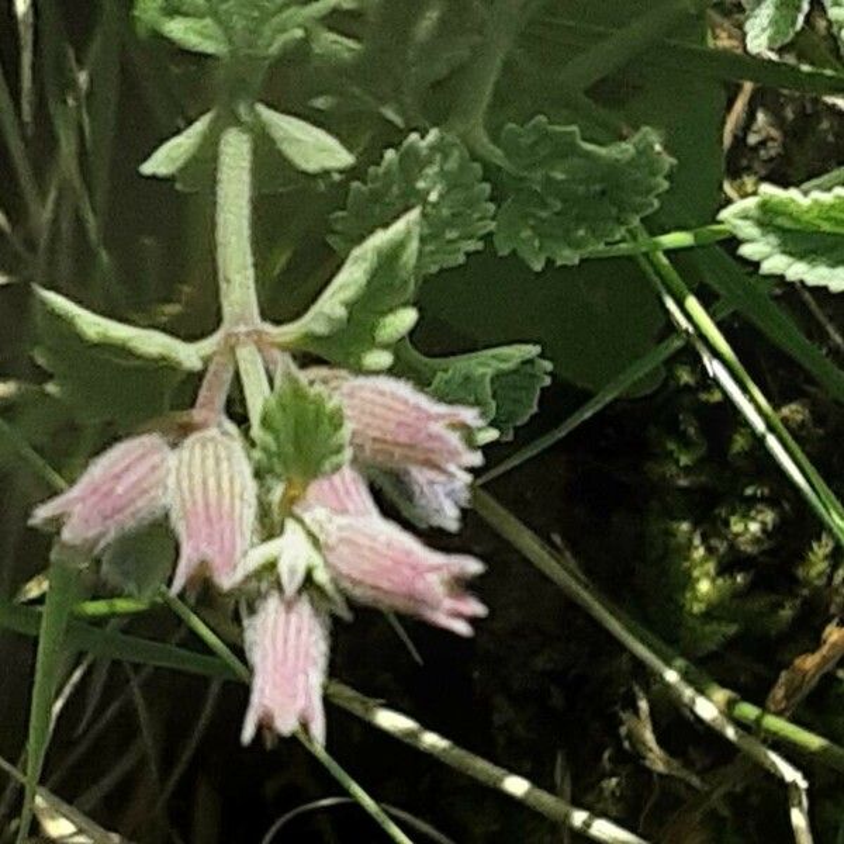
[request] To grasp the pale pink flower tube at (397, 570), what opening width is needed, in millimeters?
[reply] It measures about 5 millimeters.
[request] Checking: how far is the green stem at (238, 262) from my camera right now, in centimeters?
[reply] It's about 19.9 centimeters away.
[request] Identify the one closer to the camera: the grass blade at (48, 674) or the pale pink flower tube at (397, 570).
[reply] The nearer one is the pale pink flower tube.
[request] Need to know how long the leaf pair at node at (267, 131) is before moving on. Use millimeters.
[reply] around 13 millimeters
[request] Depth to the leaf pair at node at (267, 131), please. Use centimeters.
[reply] It's about 21.0 centimeters away.
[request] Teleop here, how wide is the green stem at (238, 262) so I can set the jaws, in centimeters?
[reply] About 0.2 centimeters.
